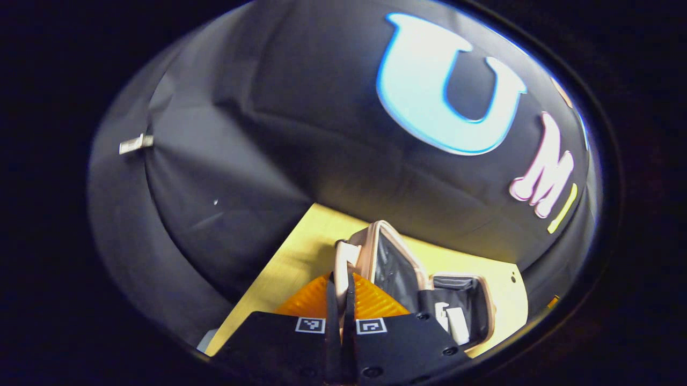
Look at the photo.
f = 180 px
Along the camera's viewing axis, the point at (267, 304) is 23.8 centimetres out.
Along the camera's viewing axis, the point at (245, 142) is 32.0 centimetres out.
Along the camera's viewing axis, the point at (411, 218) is 42.9 centimetres out.
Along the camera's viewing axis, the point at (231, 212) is 43.7 centimetres out.
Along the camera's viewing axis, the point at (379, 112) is 25.0 centimetres out.
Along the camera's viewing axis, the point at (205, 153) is 27.3 centimetres out.
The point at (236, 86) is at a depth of 21.9 centimetres.
